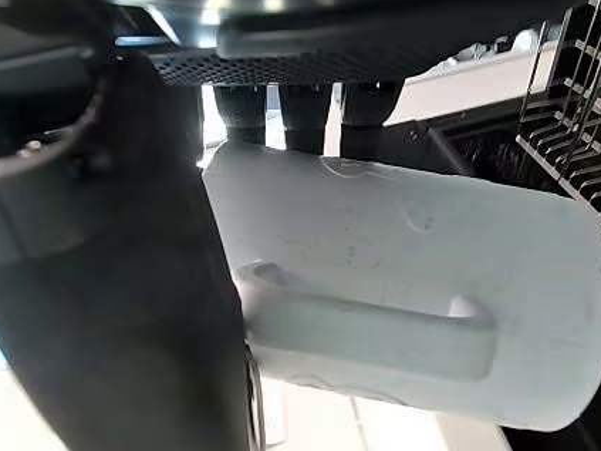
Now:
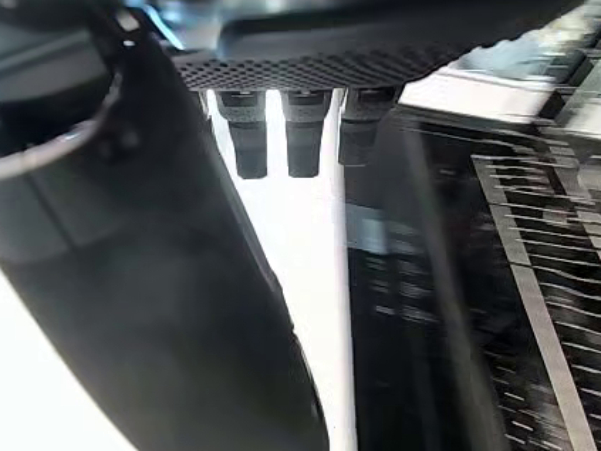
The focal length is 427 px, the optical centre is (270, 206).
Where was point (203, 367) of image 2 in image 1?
on the gripper
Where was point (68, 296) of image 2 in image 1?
on the gripper
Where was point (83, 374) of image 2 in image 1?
on the gripper
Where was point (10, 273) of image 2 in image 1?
on the gripper
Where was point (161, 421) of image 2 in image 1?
on the gripper
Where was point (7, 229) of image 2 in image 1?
on the gripper
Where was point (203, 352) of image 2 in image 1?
on the gripper
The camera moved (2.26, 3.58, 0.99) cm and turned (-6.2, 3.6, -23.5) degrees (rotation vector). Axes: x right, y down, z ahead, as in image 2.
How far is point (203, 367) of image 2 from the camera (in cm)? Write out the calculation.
Same point in image 1: it moves with the camera, so can't triangulate
Depth ≈ 6.2 cm
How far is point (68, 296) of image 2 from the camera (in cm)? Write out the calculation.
Same point in image 1: it moves with the camera, so can't triangulate
Depth ≈ 5.4 cm
